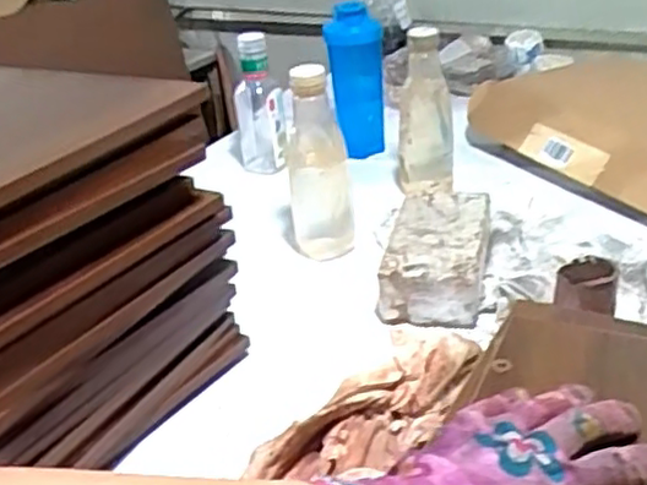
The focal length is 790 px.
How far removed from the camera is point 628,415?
42.3cm

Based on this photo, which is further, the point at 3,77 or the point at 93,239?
the point at 3,77

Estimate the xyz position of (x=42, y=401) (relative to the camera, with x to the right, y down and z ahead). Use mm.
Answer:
(-201, 114, 579)

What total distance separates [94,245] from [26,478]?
27.2 centimetres

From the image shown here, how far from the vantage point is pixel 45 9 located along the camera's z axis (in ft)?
6.53

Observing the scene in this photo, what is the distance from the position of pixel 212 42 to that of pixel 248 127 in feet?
3.01

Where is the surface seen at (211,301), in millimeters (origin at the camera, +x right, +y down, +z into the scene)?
(-105, 56, 751)

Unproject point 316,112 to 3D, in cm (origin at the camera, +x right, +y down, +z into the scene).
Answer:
(-0.8, -16.1, 97.9)

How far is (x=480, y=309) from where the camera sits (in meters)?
0.85

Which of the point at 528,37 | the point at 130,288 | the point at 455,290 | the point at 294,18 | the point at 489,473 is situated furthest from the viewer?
the point at 294,18

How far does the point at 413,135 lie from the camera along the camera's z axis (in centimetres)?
110.9

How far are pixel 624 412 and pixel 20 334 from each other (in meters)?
0.38

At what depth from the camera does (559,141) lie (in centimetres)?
112.5

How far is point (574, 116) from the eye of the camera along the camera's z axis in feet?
3.90

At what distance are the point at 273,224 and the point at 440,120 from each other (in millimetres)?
277

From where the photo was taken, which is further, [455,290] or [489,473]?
[455,290]

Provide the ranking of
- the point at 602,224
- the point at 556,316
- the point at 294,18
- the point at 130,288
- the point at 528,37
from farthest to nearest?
1. the point at 294,18
2. the point at 528,37
3. the point at 602,224
4. the point at 130,288
5. the point at 556,316

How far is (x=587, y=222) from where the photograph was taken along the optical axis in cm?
98.4

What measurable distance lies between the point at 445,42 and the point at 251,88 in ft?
1.61

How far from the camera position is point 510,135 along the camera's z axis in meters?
1.26

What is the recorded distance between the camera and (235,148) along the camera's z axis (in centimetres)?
152.3

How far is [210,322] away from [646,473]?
18.53 inches

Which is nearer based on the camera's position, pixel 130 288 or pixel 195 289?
pixel 130 288
